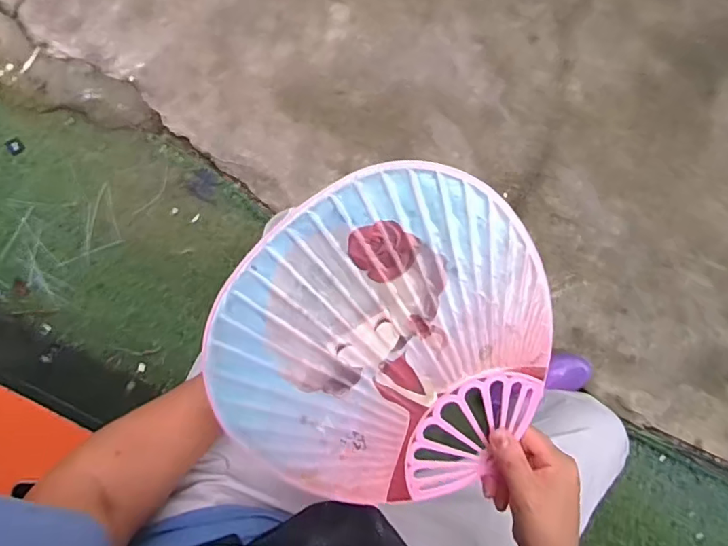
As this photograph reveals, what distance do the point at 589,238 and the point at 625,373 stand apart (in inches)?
11.97

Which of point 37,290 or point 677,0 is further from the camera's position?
point 677,0

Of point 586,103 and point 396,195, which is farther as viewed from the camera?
point 586,103

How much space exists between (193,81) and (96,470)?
101.8 centimetres

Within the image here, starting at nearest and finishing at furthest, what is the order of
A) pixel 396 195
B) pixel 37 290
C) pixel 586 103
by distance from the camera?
pixel 396 195 → pixel 37 290 → pixel 586 103

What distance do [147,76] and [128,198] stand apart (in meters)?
0.285

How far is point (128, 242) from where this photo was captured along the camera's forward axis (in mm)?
1173

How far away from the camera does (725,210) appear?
43.98 inches

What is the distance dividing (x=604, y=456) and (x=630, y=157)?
790 mm

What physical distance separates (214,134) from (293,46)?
297 mm

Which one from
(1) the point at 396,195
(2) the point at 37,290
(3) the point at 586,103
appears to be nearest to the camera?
(1) the point at 396,195

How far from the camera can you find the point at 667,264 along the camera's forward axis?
3.815 ft

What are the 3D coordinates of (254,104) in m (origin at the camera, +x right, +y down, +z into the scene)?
(-0.248, -0.380, 1.214)

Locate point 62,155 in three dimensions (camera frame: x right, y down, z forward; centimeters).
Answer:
(-65.8, -25.6, 117.3)

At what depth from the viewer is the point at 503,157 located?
1186 mm

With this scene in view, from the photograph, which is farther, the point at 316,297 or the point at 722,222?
the point at 722,222

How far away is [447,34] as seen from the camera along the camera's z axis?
1.244 metres

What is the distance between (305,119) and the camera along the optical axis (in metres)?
1.239

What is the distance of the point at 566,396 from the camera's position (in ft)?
2.304

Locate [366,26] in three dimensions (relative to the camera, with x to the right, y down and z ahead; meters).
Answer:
(0.006, -0.584, 1.270)

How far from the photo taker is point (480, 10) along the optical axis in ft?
4.207

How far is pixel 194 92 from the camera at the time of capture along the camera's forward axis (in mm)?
1207

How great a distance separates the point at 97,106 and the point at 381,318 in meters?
1.084
